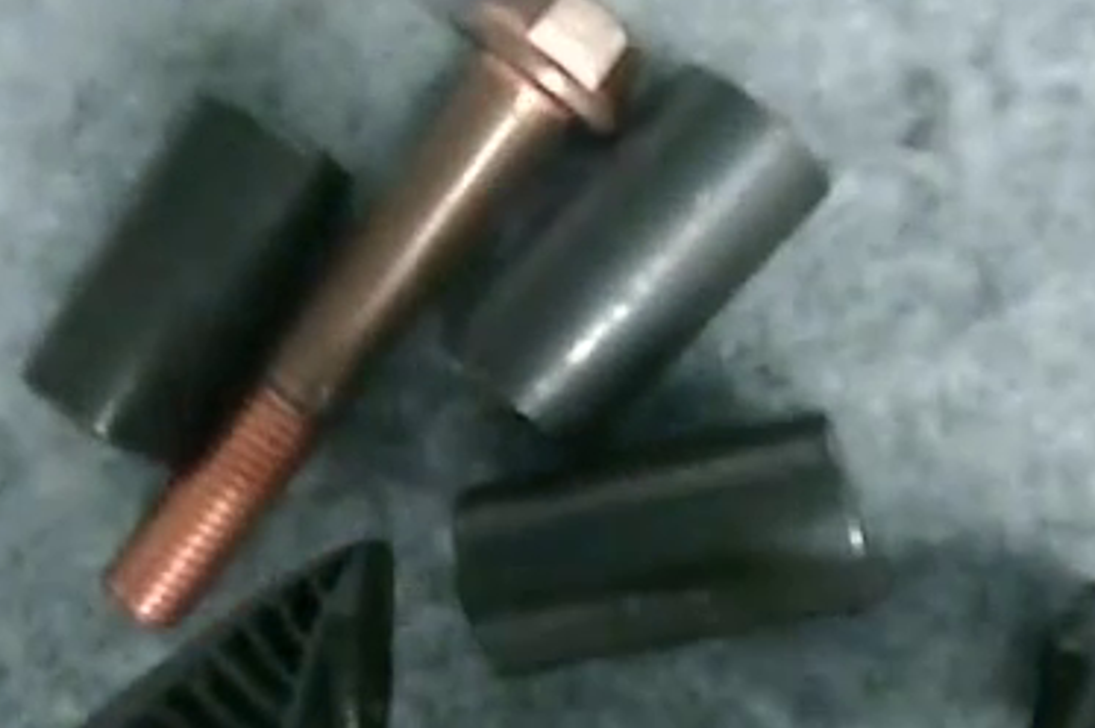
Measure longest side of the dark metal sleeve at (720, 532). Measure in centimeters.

Approximately 3 cm.

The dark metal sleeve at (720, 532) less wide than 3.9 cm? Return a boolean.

true

